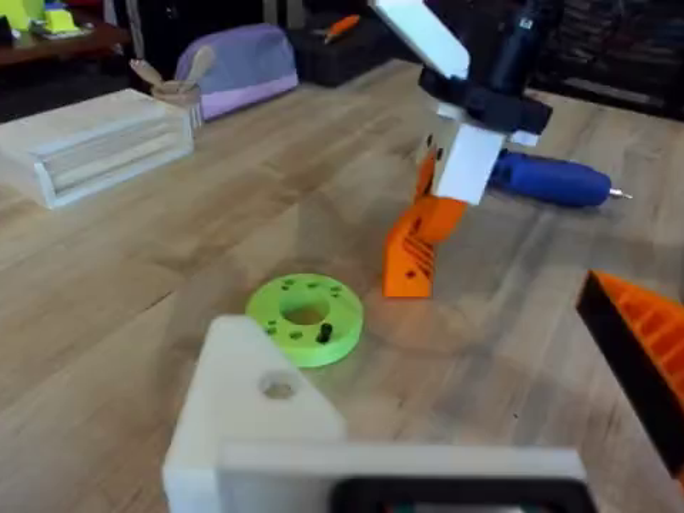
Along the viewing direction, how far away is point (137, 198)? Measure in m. 0.544 m
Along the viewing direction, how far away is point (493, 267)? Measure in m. 0.473 m
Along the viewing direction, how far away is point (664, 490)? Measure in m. 0.305 m
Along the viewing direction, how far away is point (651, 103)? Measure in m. 1.614 m
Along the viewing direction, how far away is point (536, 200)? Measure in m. 0.577 m
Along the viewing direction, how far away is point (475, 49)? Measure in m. 0.326 m
